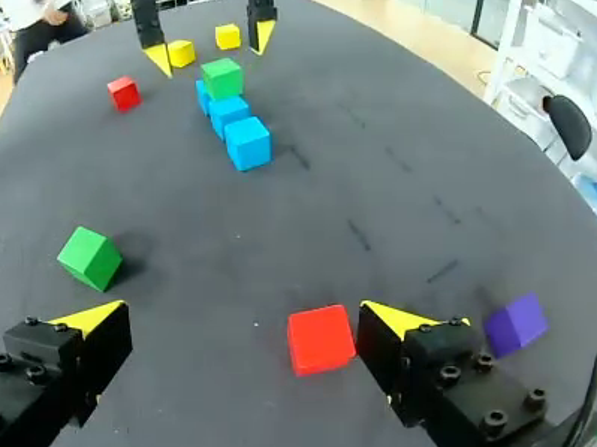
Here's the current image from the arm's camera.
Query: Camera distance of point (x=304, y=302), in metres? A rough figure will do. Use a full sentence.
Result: The distance from the camera to point (x=304, y=302) is 0.20 m.
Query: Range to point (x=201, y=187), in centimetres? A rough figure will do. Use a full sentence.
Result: In camera coordinates, point (x=201, y=187) has a depth of 25 cm.
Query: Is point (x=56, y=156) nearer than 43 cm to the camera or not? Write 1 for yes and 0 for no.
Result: 1
